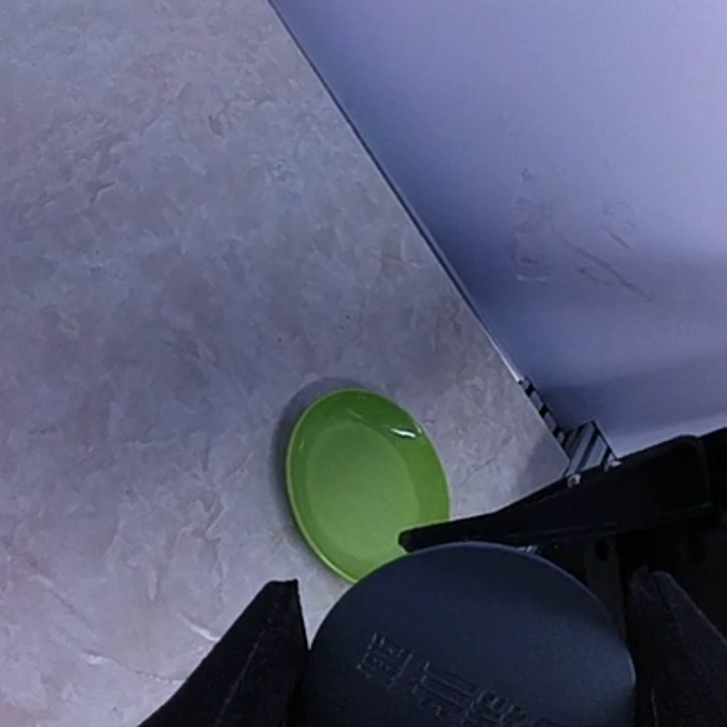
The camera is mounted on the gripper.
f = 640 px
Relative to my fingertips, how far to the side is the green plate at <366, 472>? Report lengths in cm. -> 6.7 centimeters to the left
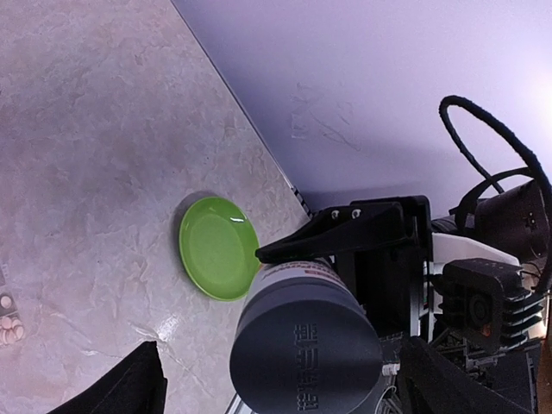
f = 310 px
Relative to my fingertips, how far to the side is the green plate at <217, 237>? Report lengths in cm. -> 8.5 centimeters to the left
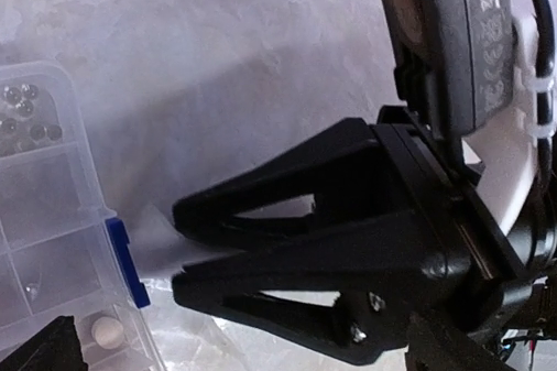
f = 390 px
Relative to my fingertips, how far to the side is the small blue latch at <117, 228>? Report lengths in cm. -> 3.7 centimeters to the left
